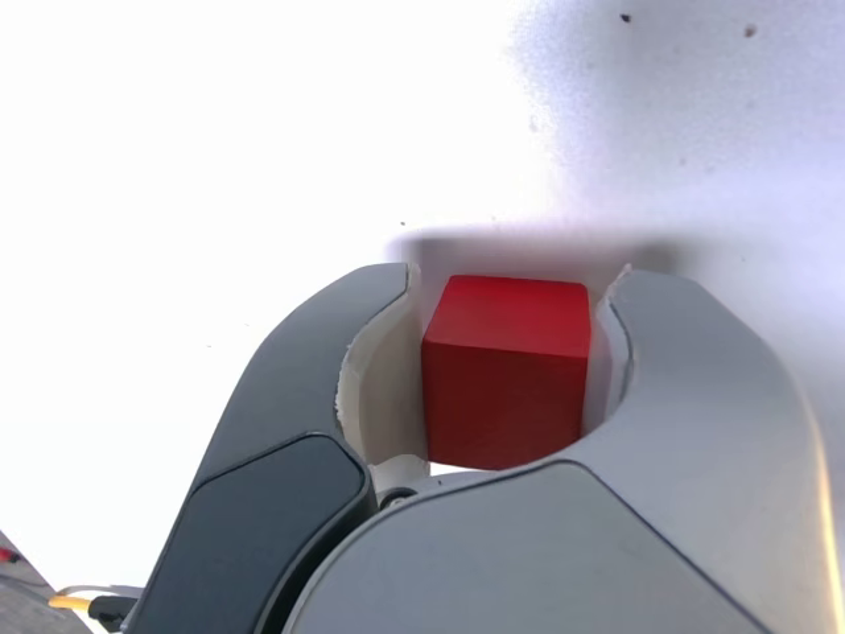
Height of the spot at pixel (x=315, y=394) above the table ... 3.2 inches
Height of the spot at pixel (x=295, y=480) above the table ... 3.8 inches
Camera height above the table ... 5.4 inches
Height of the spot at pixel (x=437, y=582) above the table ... 4.3 inches
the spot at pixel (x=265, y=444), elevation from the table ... 3.6 inches
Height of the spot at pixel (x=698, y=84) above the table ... 0.0 inches
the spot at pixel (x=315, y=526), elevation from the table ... 4.0 inches
